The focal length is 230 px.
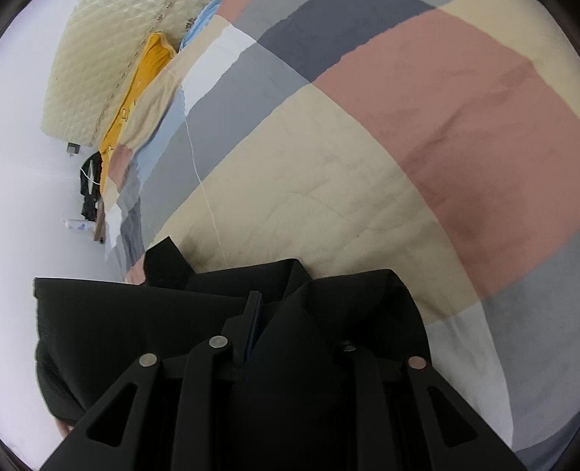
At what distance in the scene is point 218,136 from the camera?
0.910 ft

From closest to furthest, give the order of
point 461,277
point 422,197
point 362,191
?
1. point 461,277
2. point 422,197
3. point 362,191

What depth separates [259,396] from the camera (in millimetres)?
61

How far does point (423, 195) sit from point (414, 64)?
11.4cm

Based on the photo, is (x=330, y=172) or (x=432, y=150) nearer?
(x=432, y=150)

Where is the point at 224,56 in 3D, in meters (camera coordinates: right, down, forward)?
(-0.110, -0.307, 0.300)

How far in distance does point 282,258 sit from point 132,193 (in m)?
0.551

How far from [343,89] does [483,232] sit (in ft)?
0.516

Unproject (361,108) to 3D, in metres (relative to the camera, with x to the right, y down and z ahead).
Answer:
(0.057, -0.102, 0.161)

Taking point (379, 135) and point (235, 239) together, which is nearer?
point (379, 135)

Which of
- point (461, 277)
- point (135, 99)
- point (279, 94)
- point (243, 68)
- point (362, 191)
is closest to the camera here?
point (461, 277)

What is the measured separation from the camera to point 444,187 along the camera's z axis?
0.122 meters

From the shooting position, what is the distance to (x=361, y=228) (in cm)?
15.7

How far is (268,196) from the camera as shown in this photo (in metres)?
0.213

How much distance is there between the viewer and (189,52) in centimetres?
38.7

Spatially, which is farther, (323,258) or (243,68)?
(243,68)

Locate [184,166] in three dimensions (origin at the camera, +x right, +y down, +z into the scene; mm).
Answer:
(-165, -110, 329)

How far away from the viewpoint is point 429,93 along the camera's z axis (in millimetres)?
125

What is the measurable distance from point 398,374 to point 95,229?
1459 millimetres

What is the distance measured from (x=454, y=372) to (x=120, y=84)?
111.0 cm

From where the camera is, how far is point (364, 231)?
0.510ft

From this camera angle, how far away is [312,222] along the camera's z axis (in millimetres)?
182

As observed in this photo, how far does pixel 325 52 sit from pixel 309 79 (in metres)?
0.039
